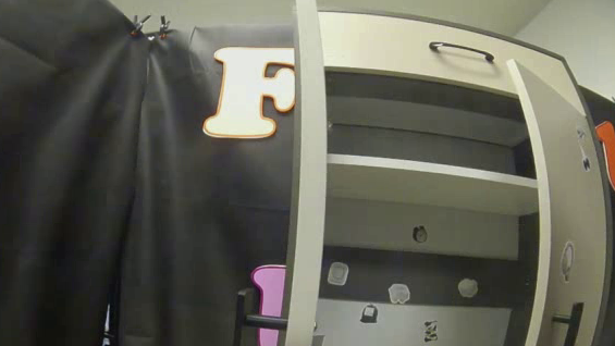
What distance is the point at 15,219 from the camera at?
About 39.0 centimeters.
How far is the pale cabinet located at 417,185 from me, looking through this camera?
About 57.3 centimeters.
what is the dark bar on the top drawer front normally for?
It's a handle, used to pull the drawer or panel open.
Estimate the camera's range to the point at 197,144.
About 84.8 centimeters.
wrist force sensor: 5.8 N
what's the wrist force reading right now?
The wrist force sensor reads 5.8 N.
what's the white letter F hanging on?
The white letter F is on the black sheet covering the wall.
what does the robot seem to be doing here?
It looks like it's opening or closing a cabinet door, or about to reach inside.
